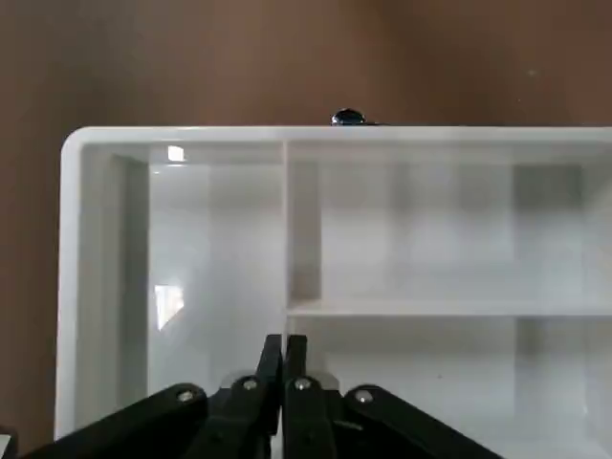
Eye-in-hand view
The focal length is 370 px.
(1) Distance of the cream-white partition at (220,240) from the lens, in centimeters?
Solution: Looks like 17.4cm.
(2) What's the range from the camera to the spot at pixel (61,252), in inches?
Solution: About 5.8in.
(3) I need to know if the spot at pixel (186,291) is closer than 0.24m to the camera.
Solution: yes
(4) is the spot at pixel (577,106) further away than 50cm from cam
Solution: no
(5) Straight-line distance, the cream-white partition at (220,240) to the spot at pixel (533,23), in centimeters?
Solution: Somewhere around 31.7cm.
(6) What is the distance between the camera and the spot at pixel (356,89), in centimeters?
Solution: Roughly 29.0cm.
